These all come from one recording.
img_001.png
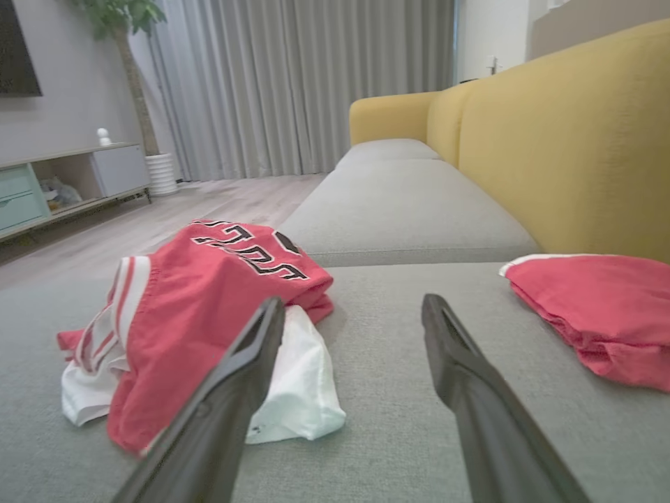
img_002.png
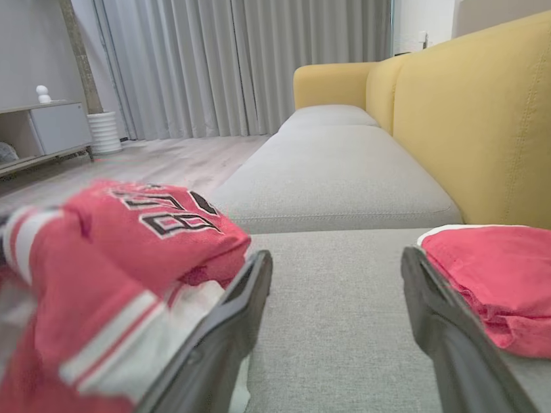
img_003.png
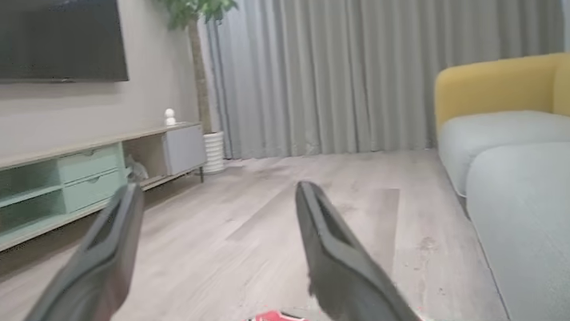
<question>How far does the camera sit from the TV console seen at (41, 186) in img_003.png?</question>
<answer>I'd estimate 178.3 centimetres.</answer>
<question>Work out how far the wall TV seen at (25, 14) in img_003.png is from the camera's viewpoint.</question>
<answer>That's 185.1 centimetres.</answer>
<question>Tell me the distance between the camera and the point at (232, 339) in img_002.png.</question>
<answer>It's 7.7 centimetres away.</answer>
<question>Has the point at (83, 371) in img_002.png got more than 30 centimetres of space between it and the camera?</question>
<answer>no</answer>
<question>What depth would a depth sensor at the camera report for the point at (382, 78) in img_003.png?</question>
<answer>365.5 centimetres from the camera.</answer>
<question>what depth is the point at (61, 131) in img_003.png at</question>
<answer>The depth is 215.7 centimetres.</answer>
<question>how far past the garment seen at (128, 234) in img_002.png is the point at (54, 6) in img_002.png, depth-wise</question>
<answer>Looks like 289.9 centimetres.</answer>
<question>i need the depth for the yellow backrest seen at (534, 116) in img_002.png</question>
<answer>About 45.6 centimetres.</answer>
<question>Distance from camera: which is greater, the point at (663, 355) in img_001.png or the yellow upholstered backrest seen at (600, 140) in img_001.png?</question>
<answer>The yellow upholstered backrest seen at (600, 140) in img_001.png is further.</answer>
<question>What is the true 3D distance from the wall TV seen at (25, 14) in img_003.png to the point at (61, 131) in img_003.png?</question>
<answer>67.7 centimetres or so.</answer>
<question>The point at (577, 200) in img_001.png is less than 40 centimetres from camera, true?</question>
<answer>no</answer>
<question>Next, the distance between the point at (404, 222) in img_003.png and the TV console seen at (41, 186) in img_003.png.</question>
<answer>It's about 174.4 centimetres.</answer>
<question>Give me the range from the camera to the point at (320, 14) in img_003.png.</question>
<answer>Roughly 369.6 centimetres from the viewpoint.</answer>
